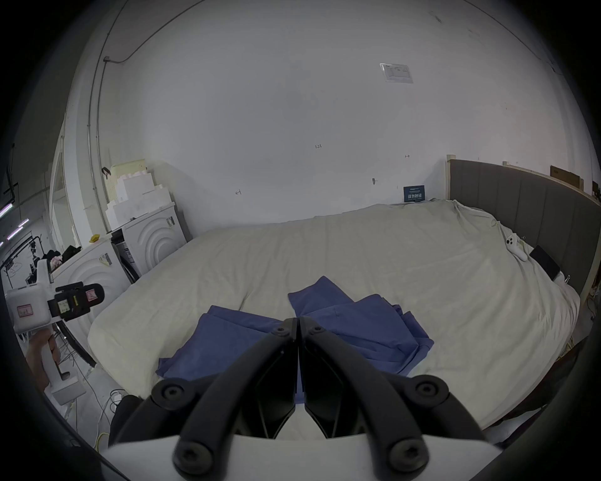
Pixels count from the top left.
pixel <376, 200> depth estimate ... 117.2 centimeters
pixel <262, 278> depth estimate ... 60.8 centimeters
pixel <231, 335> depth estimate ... 38.1 centimeters
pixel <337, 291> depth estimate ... 46.4 centimeters
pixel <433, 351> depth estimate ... 24.7 centimeters
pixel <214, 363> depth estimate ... 31.3 centimeters
